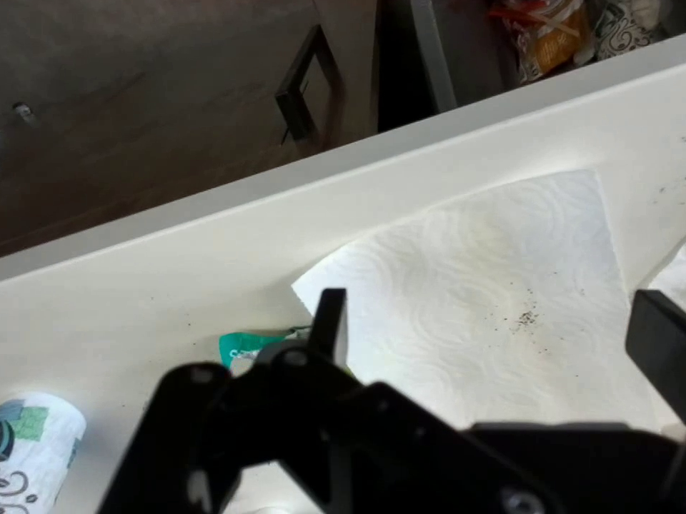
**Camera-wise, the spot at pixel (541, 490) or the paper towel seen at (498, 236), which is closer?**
the spot at pixel (541, 490)

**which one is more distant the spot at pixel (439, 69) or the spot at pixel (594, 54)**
It would be the spot at pixel (594, 54).

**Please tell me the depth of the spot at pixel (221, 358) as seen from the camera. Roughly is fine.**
Depth: 33cm.

